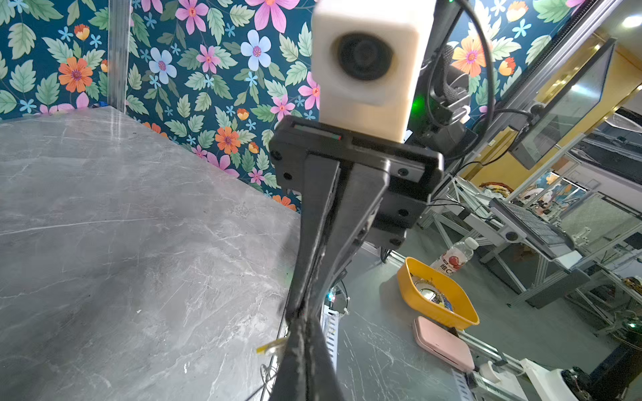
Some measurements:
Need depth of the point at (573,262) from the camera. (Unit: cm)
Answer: 48.2
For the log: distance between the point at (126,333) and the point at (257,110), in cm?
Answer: 58.4
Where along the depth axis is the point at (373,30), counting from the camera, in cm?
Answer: 6.4
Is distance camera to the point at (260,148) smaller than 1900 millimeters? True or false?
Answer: True
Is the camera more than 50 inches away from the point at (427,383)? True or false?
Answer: False
